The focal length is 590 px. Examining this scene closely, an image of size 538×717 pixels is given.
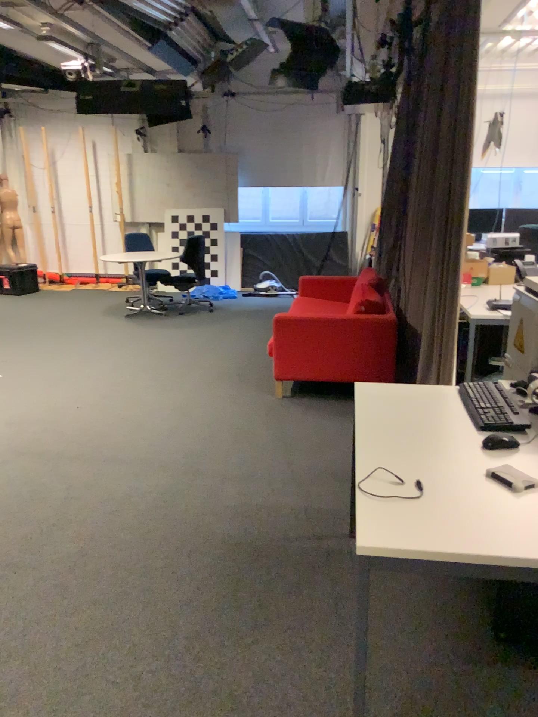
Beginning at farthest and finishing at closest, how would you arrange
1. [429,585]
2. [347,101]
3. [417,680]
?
1. [347,101]
2. [429,585]
3. [417,680]

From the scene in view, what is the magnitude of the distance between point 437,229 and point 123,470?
7.60 ft

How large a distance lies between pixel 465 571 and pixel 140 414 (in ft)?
8.41

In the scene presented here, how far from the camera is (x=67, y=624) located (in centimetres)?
214

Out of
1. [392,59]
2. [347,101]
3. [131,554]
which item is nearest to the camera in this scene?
[131,554]

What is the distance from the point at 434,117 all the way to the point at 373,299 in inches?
52.2

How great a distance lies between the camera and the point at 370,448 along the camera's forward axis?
188 cm

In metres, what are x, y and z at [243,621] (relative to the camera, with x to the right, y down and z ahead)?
(-0.09, 0.98, 2.15)

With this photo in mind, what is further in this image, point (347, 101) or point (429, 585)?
point (347, 101)

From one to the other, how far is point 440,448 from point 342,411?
7.67ft

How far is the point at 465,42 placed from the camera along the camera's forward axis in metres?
3.23

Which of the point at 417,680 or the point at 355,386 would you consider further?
the point at 355,386

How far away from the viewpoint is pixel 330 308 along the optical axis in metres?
4.44

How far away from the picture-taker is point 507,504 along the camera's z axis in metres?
1.54

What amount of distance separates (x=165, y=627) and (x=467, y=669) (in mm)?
1038

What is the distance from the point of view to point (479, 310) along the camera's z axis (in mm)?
3904

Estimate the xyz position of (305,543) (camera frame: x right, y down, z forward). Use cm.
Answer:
(17, 86, 263)

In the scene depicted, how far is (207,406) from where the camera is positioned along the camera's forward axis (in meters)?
4.23

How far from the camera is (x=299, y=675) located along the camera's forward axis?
1.92 metres

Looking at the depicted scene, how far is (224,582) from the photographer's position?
2.37 metres

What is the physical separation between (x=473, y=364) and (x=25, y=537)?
3.07 metres

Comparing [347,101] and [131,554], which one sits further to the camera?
[347,101]

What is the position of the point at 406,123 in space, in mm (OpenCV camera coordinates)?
(869, -1427, 3725)
